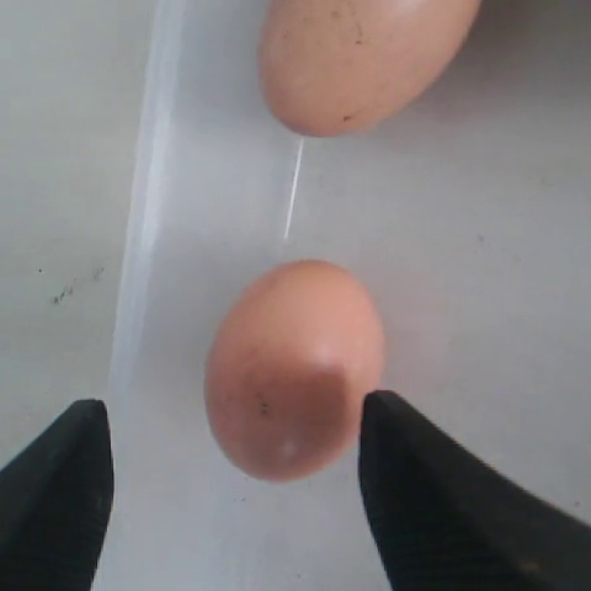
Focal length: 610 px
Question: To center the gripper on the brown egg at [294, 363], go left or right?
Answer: Right.

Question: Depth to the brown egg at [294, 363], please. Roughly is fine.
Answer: Around 13 centimetres.

